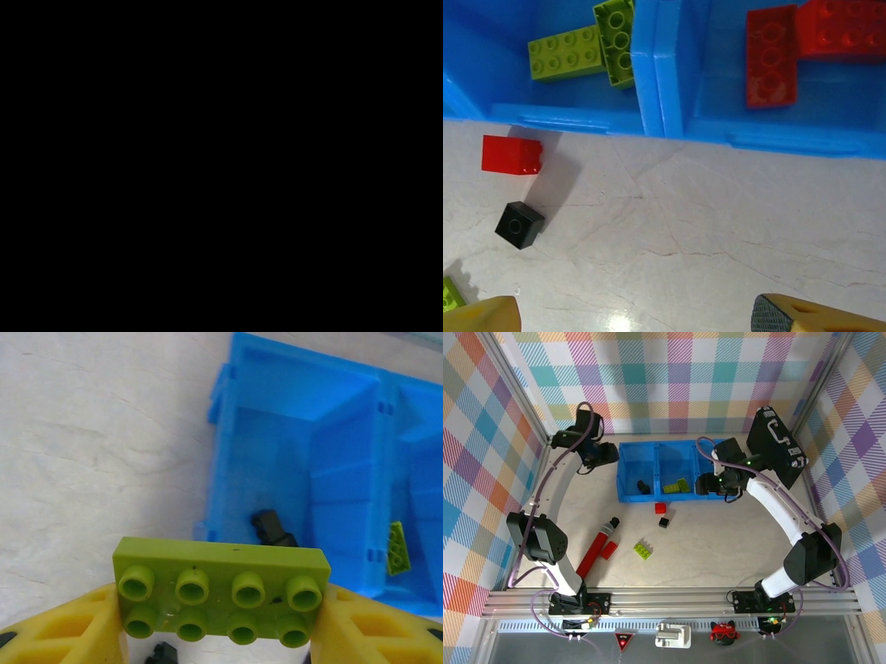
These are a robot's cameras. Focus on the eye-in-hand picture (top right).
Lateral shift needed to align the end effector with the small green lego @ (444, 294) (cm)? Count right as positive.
-19.7
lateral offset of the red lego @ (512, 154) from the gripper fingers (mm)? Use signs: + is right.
-104
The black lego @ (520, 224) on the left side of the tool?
yes
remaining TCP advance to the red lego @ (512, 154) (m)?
0.193
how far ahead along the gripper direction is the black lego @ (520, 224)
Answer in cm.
17.8
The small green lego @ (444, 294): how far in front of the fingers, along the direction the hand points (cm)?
18.5
